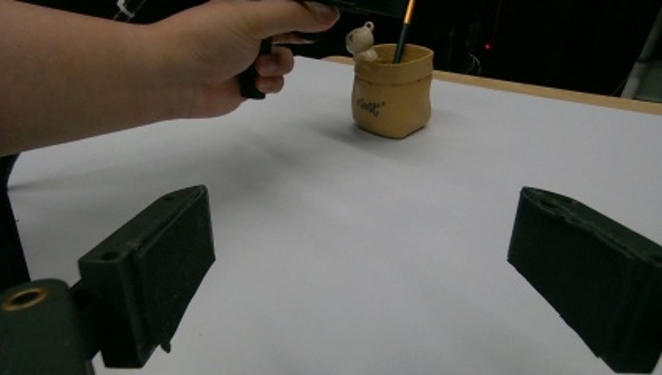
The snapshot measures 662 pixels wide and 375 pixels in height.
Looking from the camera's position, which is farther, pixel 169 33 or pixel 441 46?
pixel 441 46

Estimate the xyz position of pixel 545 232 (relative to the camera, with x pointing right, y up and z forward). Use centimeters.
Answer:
(5.2, -1.1, 8.1)

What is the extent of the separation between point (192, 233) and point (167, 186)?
263mm

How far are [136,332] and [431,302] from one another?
0.160 m

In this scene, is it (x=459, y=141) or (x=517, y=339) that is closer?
(x=517, y=339)

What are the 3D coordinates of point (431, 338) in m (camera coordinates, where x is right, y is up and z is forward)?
(0.051, -0.077, 0.172)

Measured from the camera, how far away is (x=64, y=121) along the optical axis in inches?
8.75

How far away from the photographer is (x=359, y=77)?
341mm

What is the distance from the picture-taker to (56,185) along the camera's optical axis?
1.114ft

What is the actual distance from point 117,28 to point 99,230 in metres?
0.155

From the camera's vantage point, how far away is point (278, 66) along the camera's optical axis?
284mm

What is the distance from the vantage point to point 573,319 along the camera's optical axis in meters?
0.076

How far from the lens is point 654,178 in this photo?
257 mm

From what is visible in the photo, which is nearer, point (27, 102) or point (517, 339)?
point (517, 339)

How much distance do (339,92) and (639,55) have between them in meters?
1.453

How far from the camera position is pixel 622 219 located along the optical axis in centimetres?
22.6

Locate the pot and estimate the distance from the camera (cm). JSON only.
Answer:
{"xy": [391, 89], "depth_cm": 32.1}

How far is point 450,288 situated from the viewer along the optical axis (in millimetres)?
195
